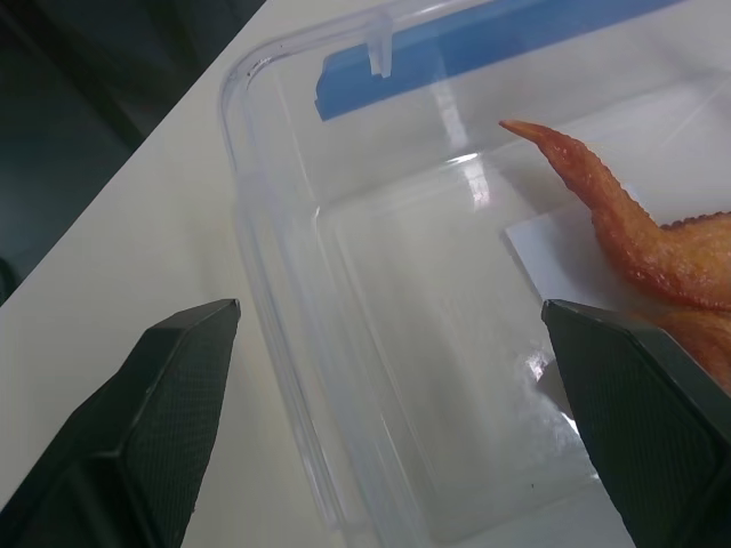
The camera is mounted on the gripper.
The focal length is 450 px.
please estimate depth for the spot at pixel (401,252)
0.19 metres
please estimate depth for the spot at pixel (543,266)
0.17 metres
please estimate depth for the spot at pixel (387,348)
0.17 metres
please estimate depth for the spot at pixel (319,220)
0.20 metres
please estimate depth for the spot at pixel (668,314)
0.15 metres
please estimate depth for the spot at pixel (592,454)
0.08 metres
